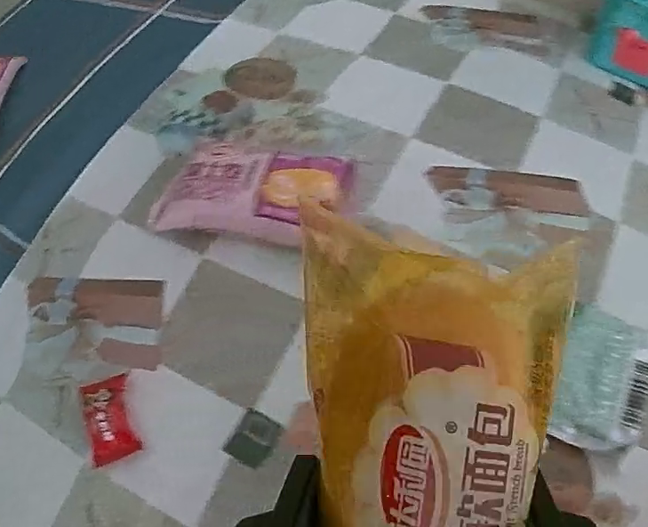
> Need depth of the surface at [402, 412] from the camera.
Roughly 3.3 inches.
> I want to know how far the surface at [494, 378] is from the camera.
Roughly 3.3 inches.
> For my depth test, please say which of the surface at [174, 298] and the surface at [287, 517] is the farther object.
The surface at [174, 298].
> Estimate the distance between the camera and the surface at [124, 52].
Roughly 15.3 inches.
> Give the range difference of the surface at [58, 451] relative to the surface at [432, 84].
Roughly -4.2 inches.
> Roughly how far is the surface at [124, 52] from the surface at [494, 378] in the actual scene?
Roughly 15.9 inches.
